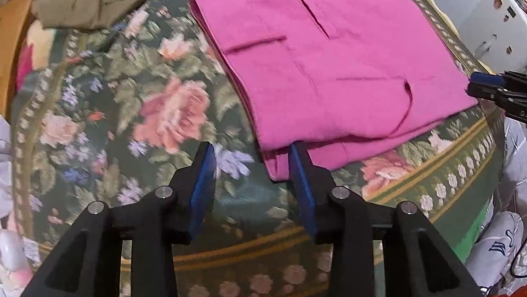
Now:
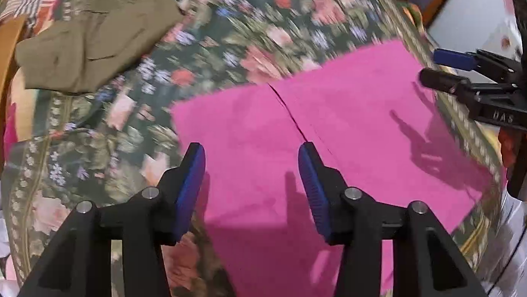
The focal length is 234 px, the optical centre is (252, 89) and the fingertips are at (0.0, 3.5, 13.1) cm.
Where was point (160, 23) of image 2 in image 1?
out of view
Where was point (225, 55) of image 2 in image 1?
out of view
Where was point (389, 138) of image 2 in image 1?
[382, 36]
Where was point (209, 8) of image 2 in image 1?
out of view
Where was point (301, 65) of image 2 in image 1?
out of view
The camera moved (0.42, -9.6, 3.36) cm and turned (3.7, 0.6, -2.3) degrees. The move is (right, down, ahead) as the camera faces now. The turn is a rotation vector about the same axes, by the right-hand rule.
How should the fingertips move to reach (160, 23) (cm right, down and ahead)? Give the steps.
Same point in image 1: out of view, so can't triangulate
Estimated depth ≈ 31.5 cm
Right of the camera ≈ -13.6 cm
Down from the camera ≈ -9.6 cm
Offset = (right, down, depth) - fingertips = (-13.6, -9.6, 31.5) - (0.0, 3.5, 13.1) = (-13.6, -13.1, 18.4) cm
Between the fingers? no
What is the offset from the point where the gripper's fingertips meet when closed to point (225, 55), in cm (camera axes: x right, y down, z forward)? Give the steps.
Same point in image 1: out of view, so can't triangulate
Estimated depth ≈ 25.4 cm
Right of the camera = (x - centre x) × depth / focal length = (225 - 252) × 25.4 / 234 = -2.9 cm
Down from the camera = (y - centre y) × depth / focal length = (55 - 89) × 25.4 / 234 = -3.7 cm
Offset = (right, down, depth) - fingertips = (-2.9, -3.7, 25.4) - (0.0, 3.5, 13.1) = (-2.9, -7.2, 12.3) cm
Between the fingers? no
